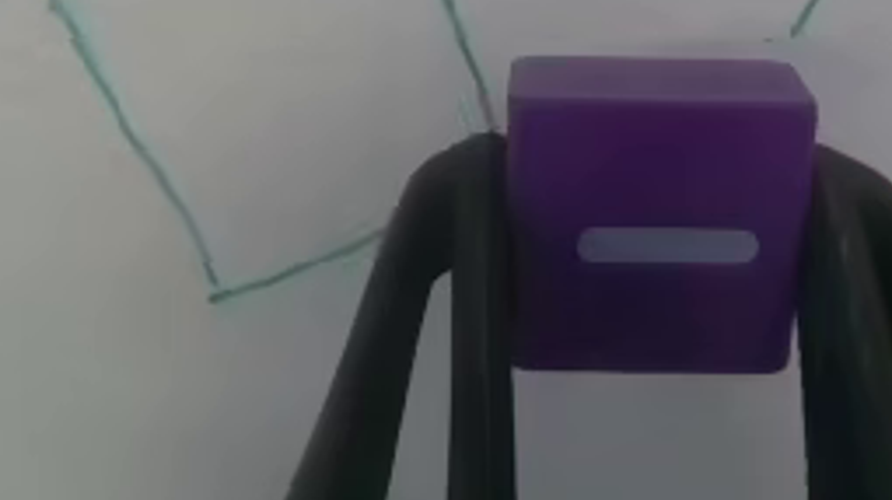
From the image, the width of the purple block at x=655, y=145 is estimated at 2.8 cm.
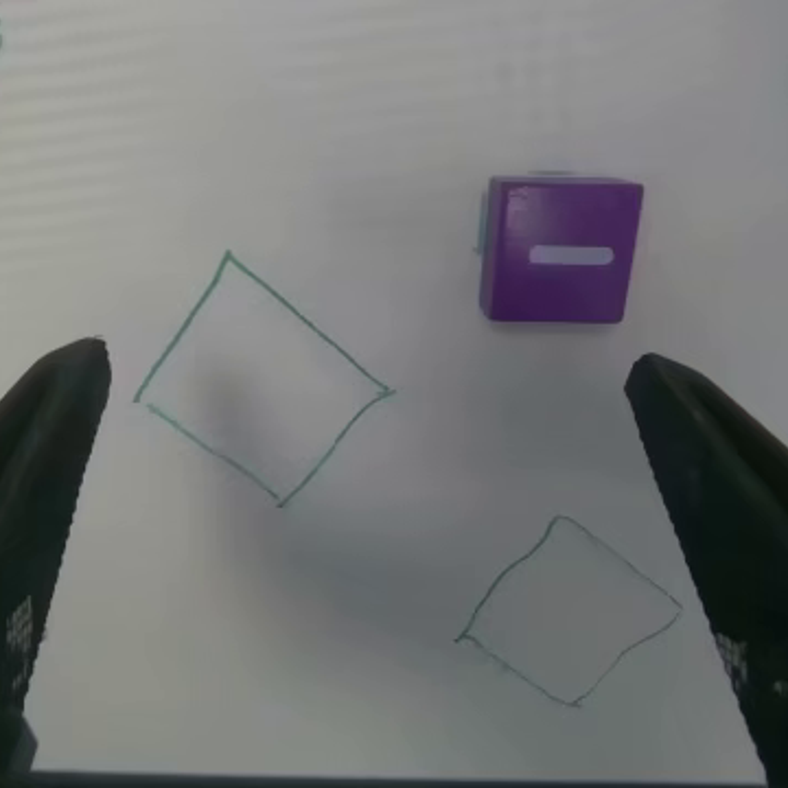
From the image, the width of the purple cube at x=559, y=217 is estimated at 3.1 cm.
